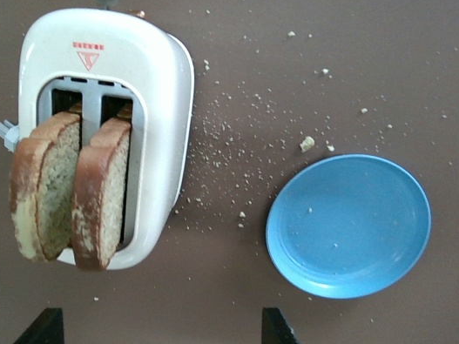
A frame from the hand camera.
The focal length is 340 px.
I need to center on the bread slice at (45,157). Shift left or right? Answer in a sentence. To grasp the bread slice at (45,157), the jaws have to slide left.
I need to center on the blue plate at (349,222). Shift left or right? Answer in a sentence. To grasp the blue plate at (349,222), the jaws have to slide right.
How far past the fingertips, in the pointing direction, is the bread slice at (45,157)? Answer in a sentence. Moving straight along its axis, the tool tip reaches the level of the bread slice at (45,157) after 66 mm.
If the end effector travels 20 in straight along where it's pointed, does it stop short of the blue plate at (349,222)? no
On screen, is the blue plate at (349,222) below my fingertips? No.
